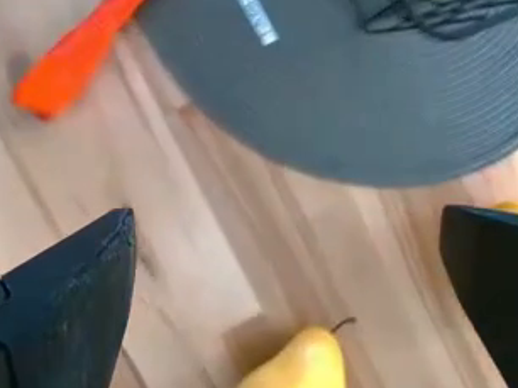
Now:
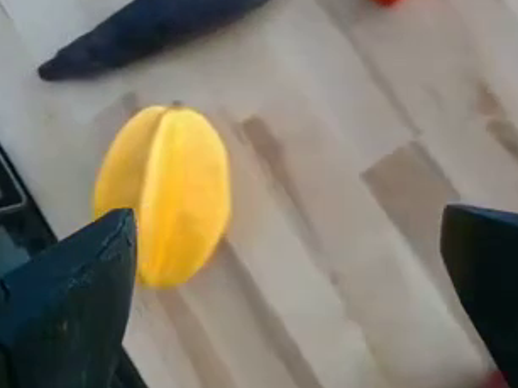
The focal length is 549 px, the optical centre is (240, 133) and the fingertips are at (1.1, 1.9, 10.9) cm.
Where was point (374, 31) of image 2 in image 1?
[31, 139]
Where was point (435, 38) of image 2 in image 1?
[88, 152]
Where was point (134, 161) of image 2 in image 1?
out of view
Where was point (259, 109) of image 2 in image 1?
out of view
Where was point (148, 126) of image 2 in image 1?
out of view
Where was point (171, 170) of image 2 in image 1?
out of view
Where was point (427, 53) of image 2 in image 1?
[78, 166]
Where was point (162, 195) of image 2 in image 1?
out of view
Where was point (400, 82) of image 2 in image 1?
[50, 190]
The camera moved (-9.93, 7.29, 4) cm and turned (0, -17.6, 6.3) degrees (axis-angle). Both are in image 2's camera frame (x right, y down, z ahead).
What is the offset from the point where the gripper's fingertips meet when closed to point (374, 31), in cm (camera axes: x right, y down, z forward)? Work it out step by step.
Match in image 1: (31, 139)
Lens distortion: small
Without the rotation = (31, 139) rotated by (0, 17.6, -6.3) degrees = (210, 151)
Parallax in x = 210 - 374 = -164 px
Pixels from centre = 210 - 240 = -30 px
Depth = (focal length * move right - pixels from centre * move ahead) / parallax = (549 * (-9.93) - (-30) * 4) / (-164) = (-5451.57 - (-120)) / (-164) = -5331.57 / (-164) = 32.5 cm
Right of the camera = (x - centre x) * depth / focal length = (374 - 240) * 32.5 / 549 = 7.9 cm
Down from the camera = (y - centre y) * depth / focal length = (31 - 133) * 32.5 / 549 = -6.0 cm
Offset = (right, down, depth) - fingertips = (7.9, -6.0, 32.5) - (1.1, 1.9, 10.9) = (6.8, -7.9, 21.6) cm
Would the fingertips close on that exact spot? no
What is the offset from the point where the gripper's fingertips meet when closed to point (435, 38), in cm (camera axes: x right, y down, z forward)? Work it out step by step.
Match in image 1: (88, 152)
Lens distortion: small
Without the rotation = (88, 152) rotated by (0, 17.6, -6.3) degrees = (263, 158)
Parallax in x = 263 - 435 = -172 px
Pixels from centre = 263 - 240 = 23 px
Depth = (focal length * move right - pixels from centre * move ahead) / parallax = (549 * (-9.93) - 23 * 4) / (-172) = (-5451.57 - 92) / (-172) = -5543.57 / (-172) = 32.2 cm
Right of the camera = (x - centre x) * depth / focal length = (435 - 240) * 32.2 / 549 = 11.4 cm
Down from the camera = (y - centre y) * depth / focal length = (38 - 133) * 32.2 / 549 = -5.6 cm
Offset = (right, down, depth) - fingertips = (11.4, -5.6, 32.2) - (1.1, 1.9, 10.9) = (10.3, -7.5, 21.3) cm
Would the fingertips close on that exact spot? no
